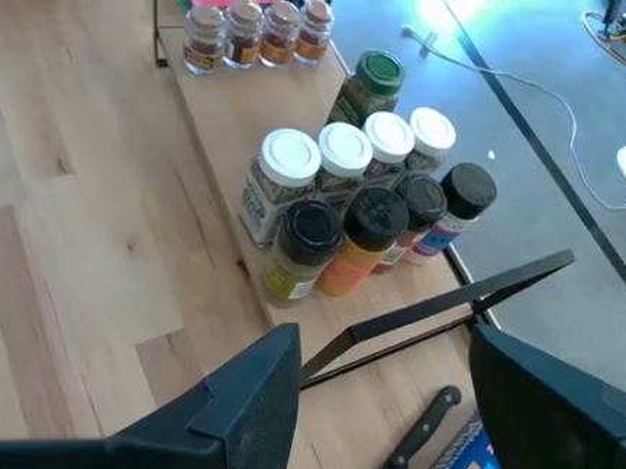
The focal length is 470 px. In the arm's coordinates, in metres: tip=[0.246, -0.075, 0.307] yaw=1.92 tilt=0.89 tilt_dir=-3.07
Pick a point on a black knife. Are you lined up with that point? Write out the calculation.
Black knife: at (415, 442)
Spot straight below the gripper: (229, 460)
Gap right in the image ≈ 0.164 m
Gap up in the image ≈ 0.019 m
Image right, in the arm's axes = (cos(yaw), sin(yaw)) = (cos(1.92), sin(1.92)) = (-0.342, 0.940)
Image up, in the arm's axes = (-sin(yaw), cos(yaw)) = (-0.940, -0.342)
Move = gap right × image right + gap up × image up = 0.164 × (-0.342, 0.940) + 0.019 × (-0.940, -0.342) = (-0.074, 0.148) m
Target = tip + move = (0.246, -0.075) + (-0.074, 0.148) = (0.172, 0.073) m
Distance to move = √((-0.074)² + 0.148²) = 0.165 m
Lined up (within 0.02 m)? 0.165 ≥ 0.02, so no
